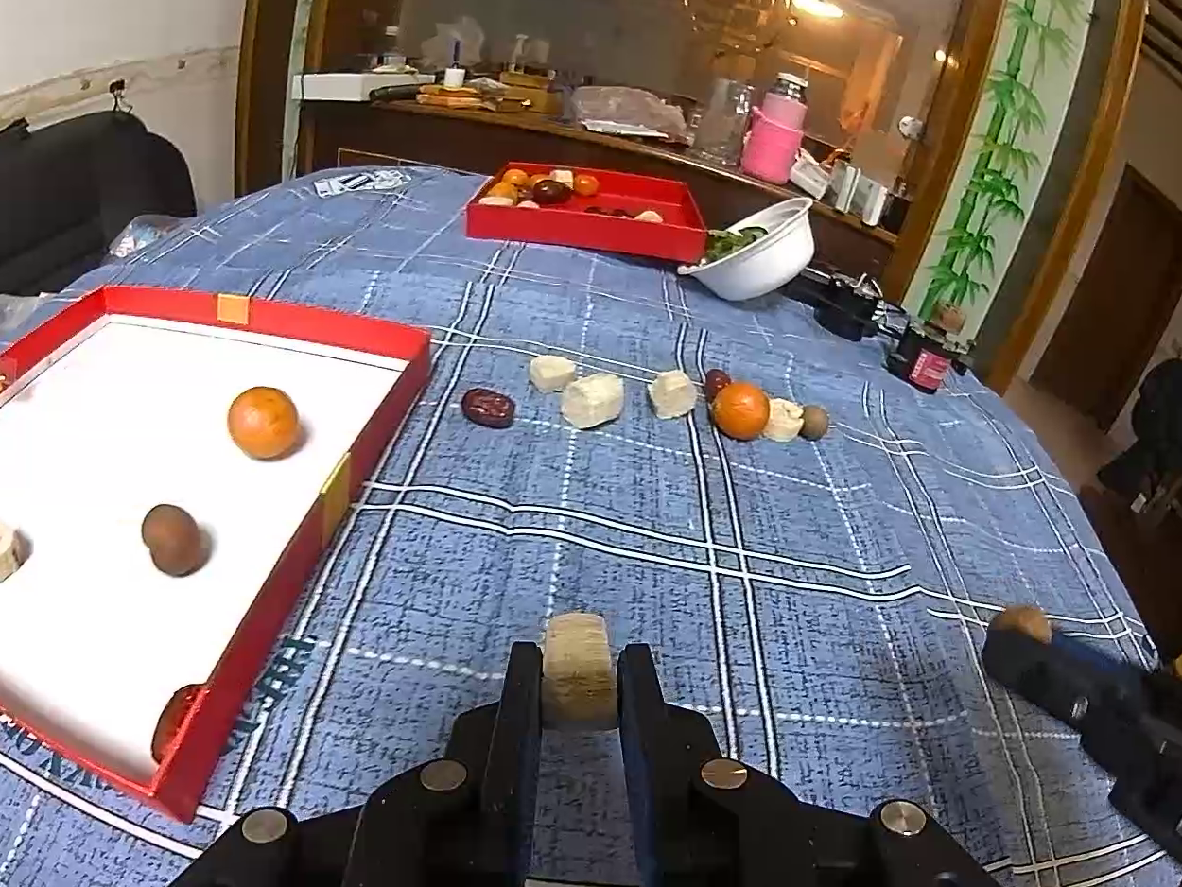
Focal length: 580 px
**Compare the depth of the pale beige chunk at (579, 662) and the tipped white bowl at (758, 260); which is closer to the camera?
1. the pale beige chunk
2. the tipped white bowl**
1

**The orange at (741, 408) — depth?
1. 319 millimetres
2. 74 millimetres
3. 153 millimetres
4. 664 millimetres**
1

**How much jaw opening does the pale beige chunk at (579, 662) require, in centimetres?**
1.4 centimetres.

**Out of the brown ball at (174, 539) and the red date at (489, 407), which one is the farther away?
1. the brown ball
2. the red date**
2

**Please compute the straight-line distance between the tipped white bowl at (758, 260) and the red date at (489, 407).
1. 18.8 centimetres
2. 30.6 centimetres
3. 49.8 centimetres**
2

